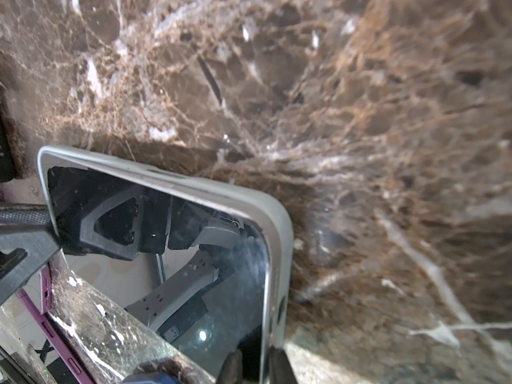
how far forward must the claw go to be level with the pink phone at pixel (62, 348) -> Estimated 105 mm.
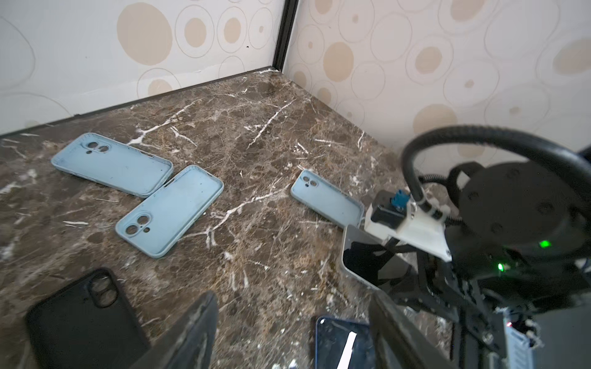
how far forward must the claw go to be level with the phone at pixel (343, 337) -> Estimated 99 mm.
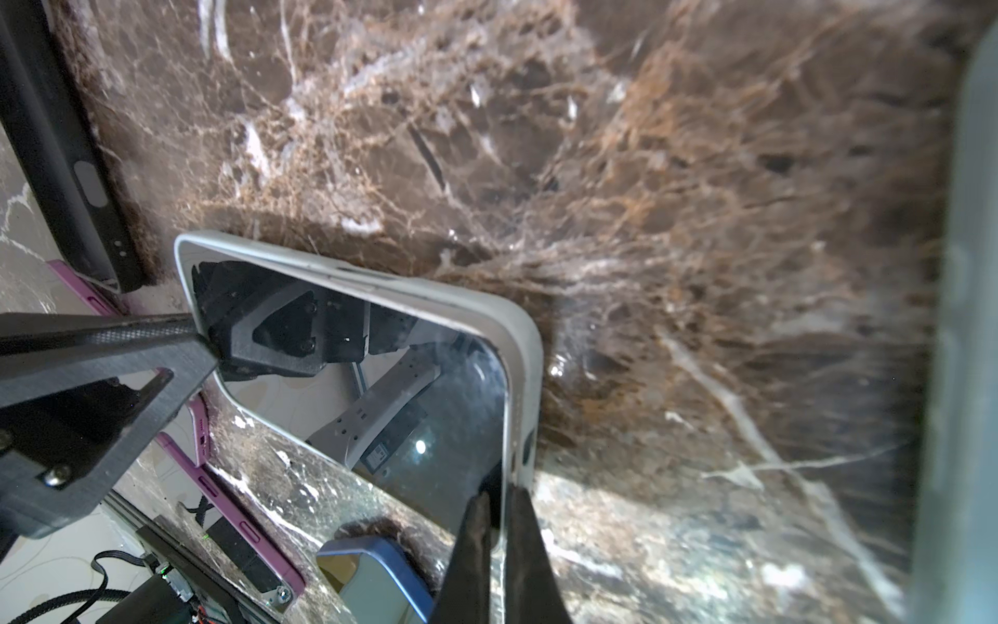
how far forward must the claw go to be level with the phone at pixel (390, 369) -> Estimated 30 mm.
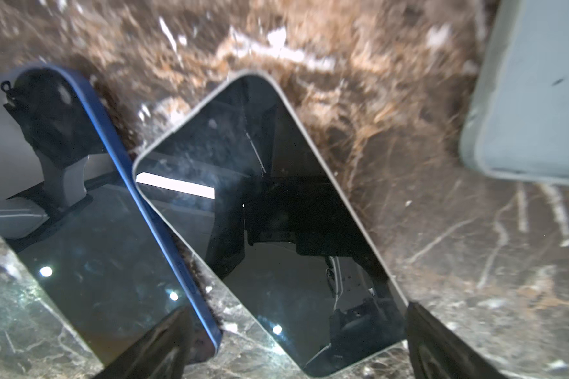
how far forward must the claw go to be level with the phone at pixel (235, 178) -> Estimated 22 mm.
